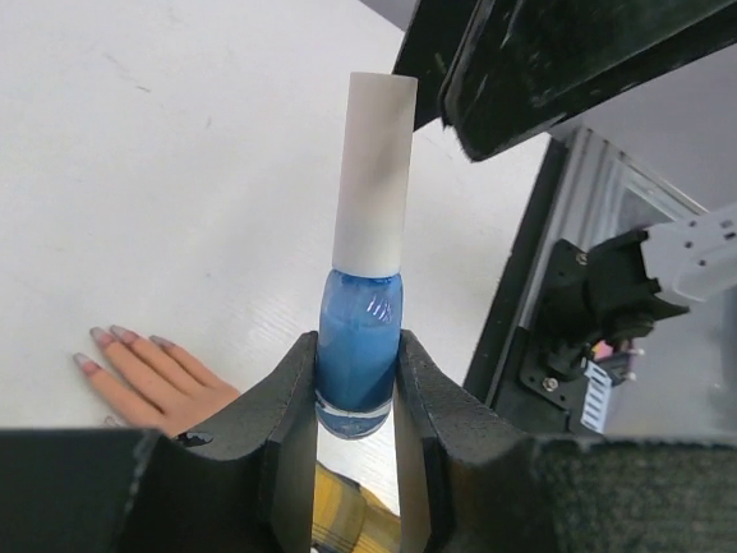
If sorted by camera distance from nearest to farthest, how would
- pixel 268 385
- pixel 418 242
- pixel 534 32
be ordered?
pixel 534 32 < pixel 268 385 < pixel 418 242

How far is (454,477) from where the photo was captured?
0.053m

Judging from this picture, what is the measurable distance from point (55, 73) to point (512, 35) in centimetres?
50.6

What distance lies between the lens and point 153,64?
492mm

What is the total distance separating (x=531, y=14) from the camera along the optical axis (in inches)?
3.03

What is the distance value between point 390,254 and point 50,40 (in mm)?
505

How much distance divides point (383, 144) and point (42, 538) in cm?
9.2

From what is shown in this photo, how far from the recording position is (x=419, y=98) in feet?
0.449

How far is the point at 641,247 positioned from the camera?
0.430m

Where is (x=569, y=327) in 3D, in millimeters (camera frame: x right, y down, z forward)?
(206, 53, 515)

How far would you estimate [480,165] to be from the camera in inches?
23.88

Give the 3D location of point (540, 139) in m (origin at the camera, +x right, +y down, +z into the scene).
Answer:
(0.228, -0.180, 0.664)

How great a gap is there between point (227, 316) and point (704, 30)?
0.399m

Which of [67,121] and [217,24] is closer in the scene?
[67,121]

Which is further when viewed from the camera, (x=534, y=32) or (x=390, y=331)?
(x=390, y=331)

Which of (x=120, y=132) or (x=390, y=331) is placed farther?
(x=120, y=132)

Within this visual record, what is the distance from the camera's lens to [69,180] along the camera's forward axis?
42.1cm

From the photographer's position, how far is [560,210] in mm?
627

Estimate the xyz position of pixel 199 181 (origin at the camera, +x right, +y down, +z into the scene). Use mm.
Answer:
(-157, -88, 465)

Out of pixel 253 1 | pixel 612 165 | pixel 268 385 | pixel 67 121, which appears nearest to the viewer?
pixel 268 385

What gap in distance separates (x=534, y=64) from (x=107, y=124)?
46.9 cm

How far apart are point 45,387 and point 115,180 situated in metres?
0.183

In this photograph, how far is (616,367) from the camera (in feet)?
1.848
